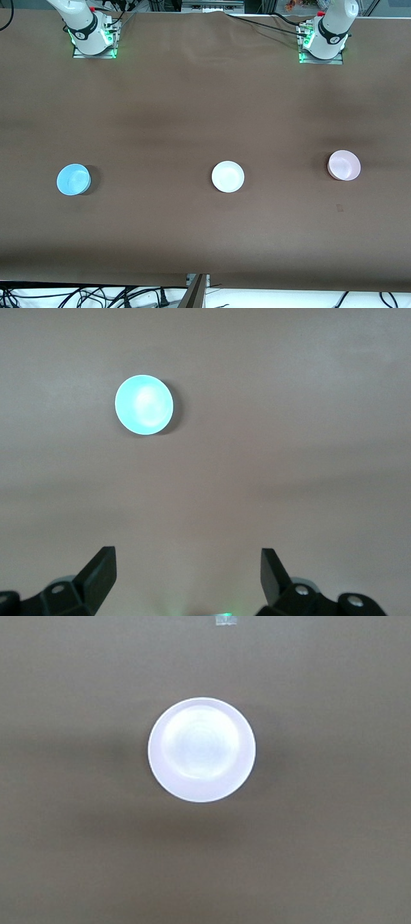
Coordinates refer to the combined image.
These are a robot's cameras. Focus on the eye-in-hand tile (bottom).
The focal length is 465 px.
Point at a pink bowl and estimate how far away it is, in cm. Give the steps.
Position in the image: (200, 747)
Edge pixels: (147, 750), (256, 750)
Size in the image = 256 - 147 = 109 px
Real size ≈ 12.8 cm
Depth = focal length × real size / size in the image = 465 × 12.8 / 109 = 54.6 cm
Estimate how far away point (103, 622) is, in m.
0.53
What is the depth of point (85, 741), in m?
0.56
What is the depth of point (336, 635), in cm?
52.3
